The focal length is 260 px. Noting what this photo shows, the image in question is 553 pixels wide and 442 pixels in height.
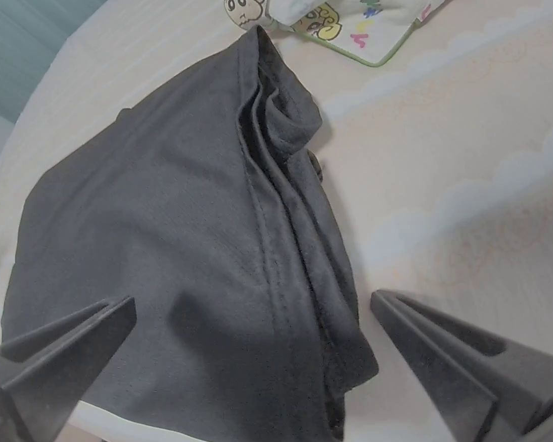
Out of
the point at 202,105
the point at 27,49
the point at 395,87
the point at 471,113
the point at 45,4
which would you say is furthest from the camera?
the point at 27,49

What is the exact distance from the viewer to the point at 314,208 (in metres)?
0.107

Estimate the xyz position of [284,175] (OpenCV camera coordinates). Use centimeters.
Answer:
(0.4, -1.9, 11.1)

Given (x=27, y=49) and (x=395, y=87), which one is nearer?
(x=395, y=87)

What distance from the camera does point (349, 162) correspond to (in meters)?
0.120

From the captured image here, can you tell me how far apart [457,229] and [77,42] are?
1.152 m

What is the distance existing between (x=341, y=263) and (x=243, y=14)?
169mm

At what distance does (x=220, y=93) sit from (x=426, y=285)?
14.5 cm

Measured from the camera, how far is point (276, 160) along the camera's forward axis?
0.377 feet

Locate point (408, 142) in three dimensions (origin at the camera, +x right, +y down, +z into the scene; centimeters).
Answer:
(6.1, -3.4, 11.0)

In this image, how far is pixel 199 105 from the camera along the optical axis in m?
0.145

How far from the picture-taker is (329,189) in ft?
0.393

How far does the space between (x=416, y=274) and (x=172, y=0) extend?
19.50 inches

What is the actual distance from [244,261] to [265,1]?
0.158m

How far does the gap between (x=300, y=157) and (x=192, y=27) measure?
0.252m

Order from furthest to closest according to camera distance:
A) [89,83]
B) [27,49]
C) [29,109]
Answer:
[27,49], [29,109], [89,83]

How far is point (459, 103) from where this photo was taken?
0.103 m

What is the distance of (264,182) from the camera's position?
0.109 metres

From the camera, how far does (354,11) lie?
0.125 metres

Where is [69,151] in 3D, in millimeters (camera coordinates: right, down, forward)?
(-274, -81, 271)

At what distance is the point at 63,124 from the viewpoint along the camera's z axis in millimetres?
323

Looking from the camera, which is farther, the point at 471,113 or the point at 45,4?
the point at 45,4

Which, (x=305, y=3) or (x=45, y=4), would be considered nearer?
(x=305, y=3)
